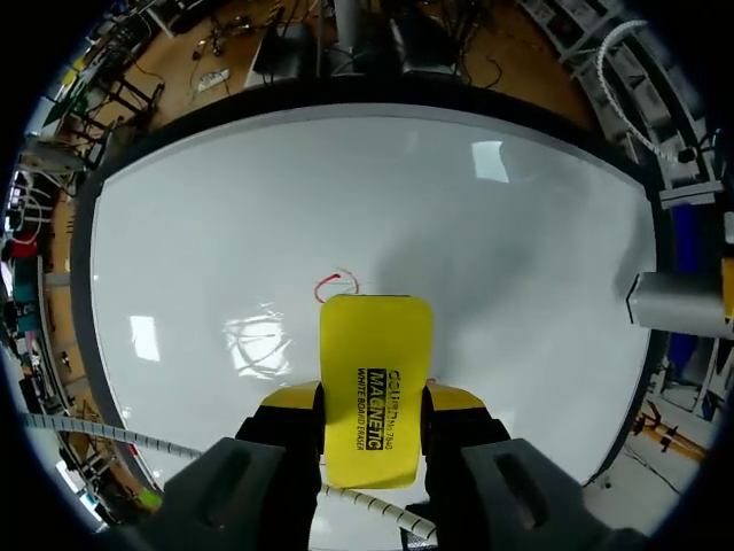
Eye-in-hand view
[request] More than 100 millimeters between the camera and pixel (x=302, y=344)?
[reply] yep
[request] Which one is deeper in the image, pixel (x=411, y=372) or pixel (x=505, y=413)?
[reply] pixel (x=505, y=413)
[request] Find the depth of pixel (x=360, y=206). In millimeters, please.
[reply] The camera is 172 millimeters from pixel (x=360, y=206).
